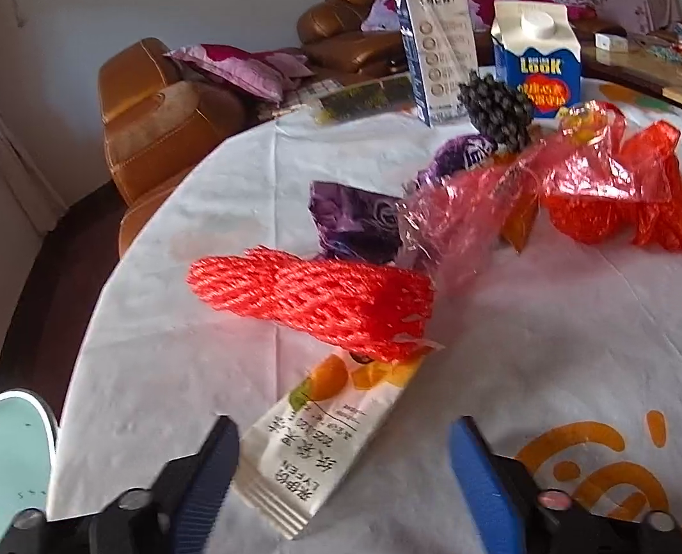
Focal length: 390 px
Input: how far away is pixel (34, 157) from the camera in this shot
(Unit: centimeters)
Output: about 188.5 centimeters
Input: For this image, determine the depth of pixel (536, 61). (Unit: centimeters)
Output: about 27.6 centimeters
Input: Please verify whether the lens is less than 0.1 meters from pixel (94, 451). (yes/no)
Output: no
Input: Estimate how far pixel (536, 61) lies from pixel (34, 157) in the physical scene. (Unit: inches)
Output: about 107.7 inches
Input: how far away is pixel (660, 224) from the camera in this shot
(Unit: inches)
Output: about 6.0 inches
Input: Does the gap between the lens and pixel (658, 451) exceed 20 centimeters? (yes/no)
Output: no
